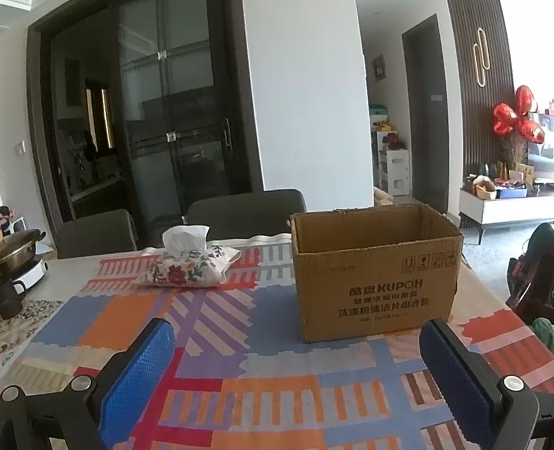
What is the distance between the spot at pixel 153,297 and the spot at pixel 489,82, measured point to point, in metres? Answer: 2.86 m.
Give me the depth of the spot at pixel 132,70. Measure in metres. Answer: 1.44 m.
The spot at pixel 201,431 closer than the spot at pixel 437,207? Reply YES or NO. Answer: YES.
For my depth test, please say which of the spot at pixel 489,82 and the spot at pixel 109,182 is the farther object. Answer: The spot at pixel 109,182.
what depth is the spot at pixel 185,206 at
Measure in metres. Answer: 1.73 m.
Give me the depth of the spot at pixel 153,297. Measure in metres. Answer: 0.58 m.
